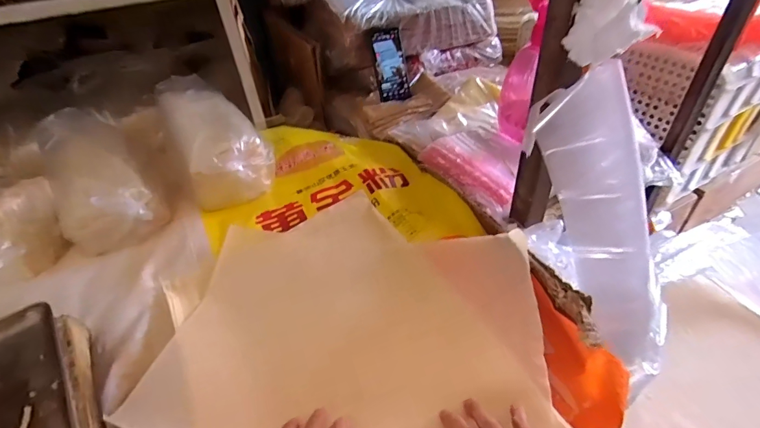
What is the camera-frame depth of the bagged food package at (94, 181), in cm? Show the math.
Edge pixels: (77, 108), (123, 248)
Real size across the view ≈ 24.9 cm
Size in the image = √((123 - 77)² + (248 - 108)²) = 147 px
Focal length ≈ 390 px
Depth = focal length × real size / size in the image = 390 × 24.9 / 147 = 66.1 cm
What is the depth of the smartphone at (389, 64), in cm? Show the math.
Edge pixels: (384, 28), (396, 101)
Real size across the view ≈ 16.5 cm
Size in the image = √((396 - 384)² + (101 - 28)²) = 74 px
Depth = focal length × real size / size in the image = 390 × 16.5 / 74 = 87.0 cm
